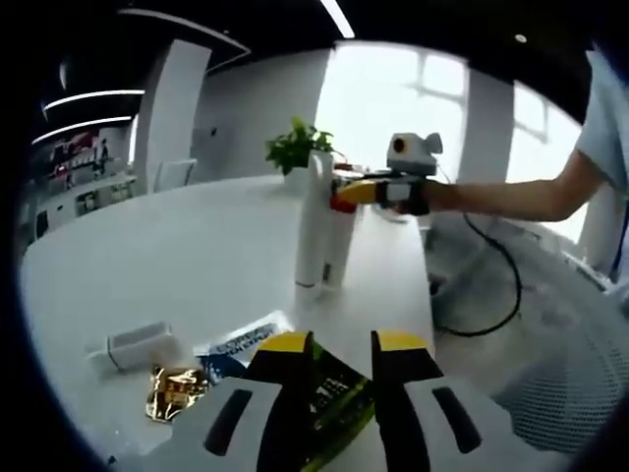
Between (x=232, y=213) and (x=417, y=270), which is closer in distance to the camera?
(x=417, y=270)

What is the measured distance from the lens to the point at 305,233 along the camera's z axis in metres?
0.222

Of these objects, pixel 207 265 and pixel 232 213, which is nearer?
pixel 207 265

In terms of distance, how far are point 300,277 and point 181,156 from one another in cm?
291.5

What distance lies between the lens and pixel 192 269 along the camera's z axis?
0.908 ft

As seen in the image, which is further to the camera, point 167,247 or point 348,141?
point 348,141

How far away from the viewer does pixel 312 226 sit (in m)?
0.218

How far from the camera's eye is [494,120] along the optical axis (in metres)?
1.594

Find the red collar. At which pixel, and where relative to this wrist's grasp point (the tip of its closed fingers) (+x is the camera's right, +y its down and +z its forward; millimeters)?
(342, 205), offset (12, -95, 125)

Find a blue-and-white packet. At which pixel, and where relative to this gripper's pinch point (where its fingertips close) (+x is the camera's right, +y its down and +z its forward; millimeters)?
(239,341), offset (-96, 52, 57)

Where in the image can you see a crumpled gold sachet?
(175, 386)

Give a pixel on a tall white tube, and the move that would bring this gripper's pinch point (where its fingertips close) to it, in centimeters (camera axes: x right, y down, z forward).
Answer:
(314,218), offset (-1.8, -7.5, 9.1)

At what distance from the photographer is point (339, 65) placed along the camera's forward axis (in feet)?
6.112

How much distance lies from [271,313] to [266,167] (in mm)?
2636

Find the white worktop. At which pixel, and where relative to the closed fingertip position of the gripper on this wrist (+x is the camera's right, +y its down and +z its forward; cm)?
(197, 246), offset (-27.0, -4.3, 22.3)

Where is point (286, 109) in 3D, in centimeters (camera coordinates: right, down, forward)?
(-60.9, -166.4, 218.6)

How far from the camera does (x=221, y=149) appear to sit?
2.523 meters

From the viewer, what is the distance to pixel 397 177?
0.291m

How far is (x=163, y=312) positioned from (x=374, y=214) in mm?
735

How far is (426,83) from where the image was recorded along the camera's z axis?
1.714 meters

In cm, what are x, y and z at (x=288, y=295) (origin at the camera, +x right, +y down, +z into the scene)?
(-6.3, 7.2, 27.4)

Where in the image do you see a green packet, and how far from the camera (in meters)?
[334,393], 0.147 meters

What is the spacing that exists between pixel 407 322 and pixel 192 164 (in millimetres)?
1460
